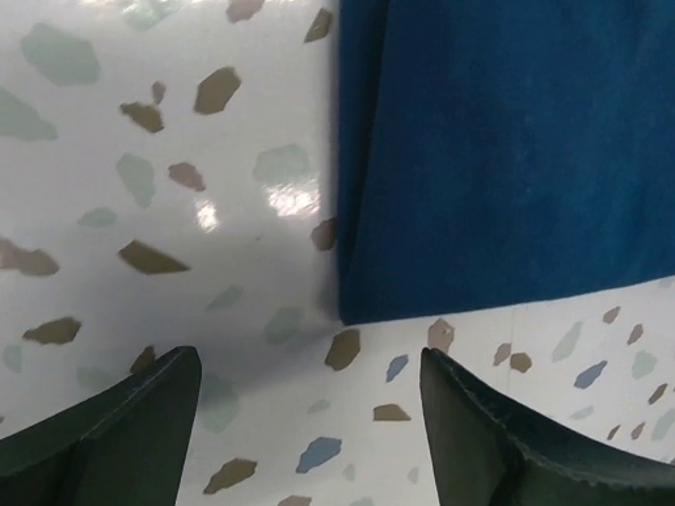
please estimate depth for pixel (127, 328)
Use inches. Tell me briefly.
5.5 in or so.
is pixel (75, 8) more distant from the lens than pixel (471, 475)
Yes
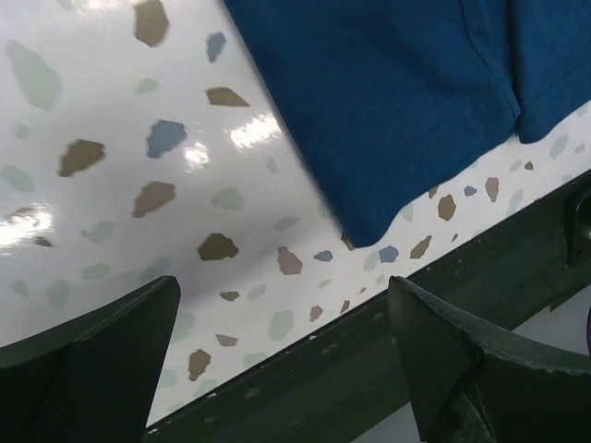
please estimate depth for pixel (355, 24)
Use inches. Tell me briefly.
6.3 in or so.
is pixel (152, 358) more distant from the lens than pixel (57, 292)
No
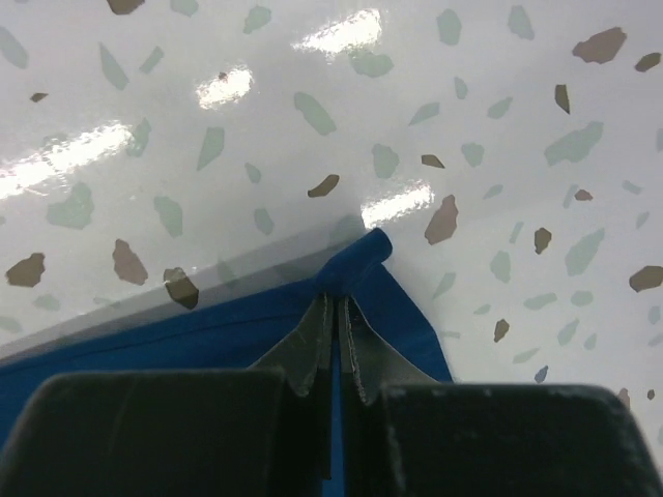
please estimate depth for pixel (92, 364)
Use inches. Tell me briefly.
7.0 in or so.
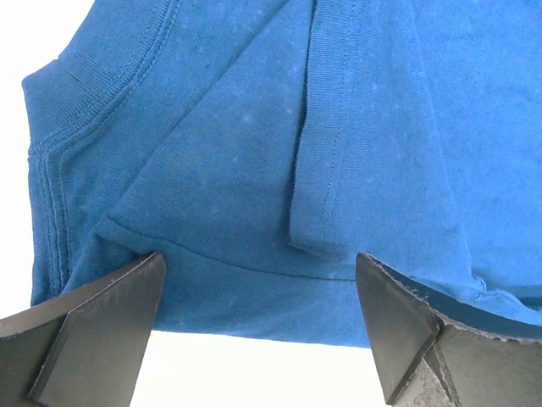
please estimate depth for pixel (82, 181)
Use inches. Tell me briefly.
5.0 in or so.
